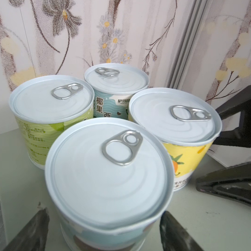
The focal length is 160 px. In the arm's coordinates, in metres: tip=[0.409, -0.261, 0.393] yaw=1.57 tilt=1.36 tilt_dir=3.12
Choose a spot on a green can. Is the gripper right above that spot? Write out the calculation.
Green can: pixel (52, 110)
Where the gripper would land: (102, 217)
Gap right in the image: about -0.043 m
Gap up in the image: about 0.070 m
Image right, in the arm's axes = (cos(yaw), sin(yaw)) = (cos(1.57), sin(1.57)) = (0.001, 1.000)
Image up, in the arm's axes = (-sin(yaw), cos(yaw)) = (-1.000, 0.001)
Move = gap right * image right + gap up * image up = -0.043 * (0.001, 1.000) + 0.070 * (-1.000, 0.001) = (-0.070, -0.043) m
New position = tip + move = (0.409, -0.261) + (-0.070, -0.043) = (0.339, -0.304) m
Distance to move = sqrt((-0.070)^2 + (-0.043)^2) = 0.082 m
Lined up (within 0.02 m)? 0.082 >= 0.02, so no
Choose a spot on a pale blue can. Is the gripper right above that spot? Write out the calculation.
Pale blue can: pixel (107, 183)
Where the gripper would land: (102, 217)
Gap right in the image: about 0.002 m
Gap up in the image: about 0.010 m
Image right, in the arm's axes = (cos(yaw), sin(yaw)) = (cos(1.57), sin(1.57)) = (0.001, 1.000)
Image up, in the arm's axes = (-sin(yaw), cos(yaw)) = (-1.000, 0.001)
Move = gap right * image right + gap up * image up = 0.002 * (0.001, 1.000) + 0.010 * (-1.000, 0.001) = (-0.010, 0.002) m
New position = tip + move = (0.409, -0.261) + (-0.010, 0.002) = (0.399, -0.259) m
Distance to move = sqrt((-0.010)^2 + 0.002^2) = 0.010 m
Lined up (within 0.02 m)? 0.010 < 0.02, so yes
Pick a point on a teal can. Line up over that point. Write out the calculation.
Teal can: pixel (115, 86)
Where the gripper would land: (102, 217)
Gap right in the image: about 0.013 m
Gap up in the image: about 0.114 m
Image right, in the arm's axes = (cos(yaw), sin(yaw)) = (cos(1.57), sin(1.57)) = (0.001, 1.000)
Image up, in the arm's axes = (-sin(yaw), cos(yaw)) = (-1.000, 0.001)
Move = gap right * image right + gap up * image up = 0.013 * (0.001, 1.000) + 0.114 * (-1.000, 0.001) = (-0.114, 0.013) m
New position = tip + move = (0.409, -0.261) + (-0.114, 0.013) = (0.295, -0.248) m
Distance to move = sqrt((-0.114)^2 + 0.013^2) = 0.115 m
Lined up before the move (within 0.02 m)? 0.115 >= 0.02, so no
